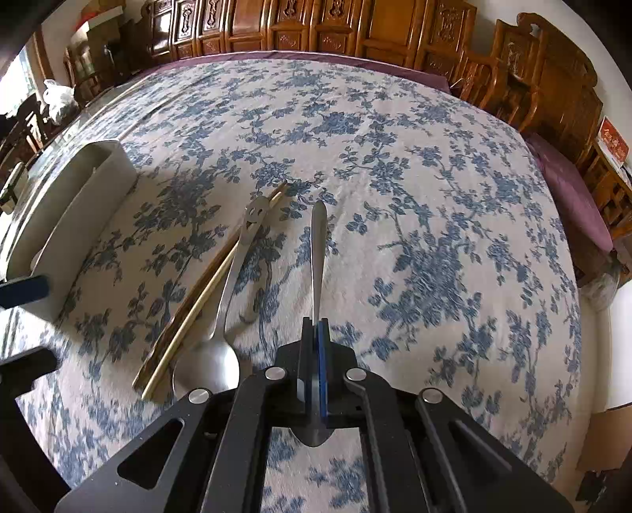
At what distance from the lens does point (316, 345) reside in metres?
0.103

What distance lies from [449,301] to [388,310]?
0.051 meters

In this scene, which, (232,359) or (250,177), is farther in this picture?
(250,177)

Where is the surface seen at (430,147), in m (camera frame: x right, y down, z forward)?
(0.141, -0.145, 0.247)

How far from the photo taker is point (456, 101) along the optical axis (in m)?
0.347

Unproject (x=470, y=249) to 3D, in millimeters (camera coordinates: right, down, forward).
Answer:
(136, -15, 181)

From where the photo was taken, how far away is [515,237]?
0.192 meters

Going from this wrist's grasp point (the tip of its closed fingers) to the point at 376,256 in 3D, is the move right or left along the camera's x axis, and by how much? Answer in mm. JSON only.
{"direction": "right", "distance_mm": 45}

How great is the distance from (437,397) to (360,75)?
51.1 centimetres

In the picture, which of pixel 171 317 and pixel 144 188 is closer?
pixel 171 317

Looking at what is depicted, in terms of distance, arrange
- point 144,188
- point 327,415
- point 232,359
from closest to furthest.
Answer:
point 327,415
point 232,359
point 144,188

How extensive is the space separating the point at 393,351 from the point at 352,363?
0.067 metres

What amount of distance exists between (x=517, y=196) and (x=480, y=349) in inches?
8.70

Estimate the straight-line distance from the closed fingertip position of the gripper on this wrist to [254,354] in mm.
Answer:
44

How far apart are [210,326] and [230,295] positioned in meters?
0.026

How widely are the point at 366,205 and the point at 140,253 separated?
0.657 feet

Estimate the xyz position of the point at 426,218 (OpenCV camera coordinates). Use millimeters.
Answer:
(97, -42, 193)

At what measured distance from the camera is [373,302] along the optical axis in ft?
0.522

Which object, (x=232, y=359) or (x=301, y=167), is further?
(x=301, y=167)

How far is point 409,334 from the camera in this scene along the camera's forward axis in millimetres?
149

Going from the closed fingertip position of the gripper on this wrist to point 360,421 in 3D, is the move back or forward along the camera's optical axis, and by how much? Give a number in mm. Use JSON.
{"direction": "back", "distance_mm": 64}

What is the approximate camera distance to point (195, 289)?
157 mm

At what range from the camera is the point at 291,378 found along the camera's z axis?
0.265 ft

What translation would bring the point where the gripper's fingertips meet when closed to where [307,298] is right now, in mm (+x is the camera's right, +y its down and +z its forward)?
(-6, -15, 30)

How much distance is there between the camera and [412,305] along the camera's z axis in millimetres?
159

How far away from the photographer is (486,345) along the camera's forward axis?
0.144 m

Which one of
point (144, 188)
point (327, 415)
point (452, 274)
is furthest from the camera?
point (144, 188)
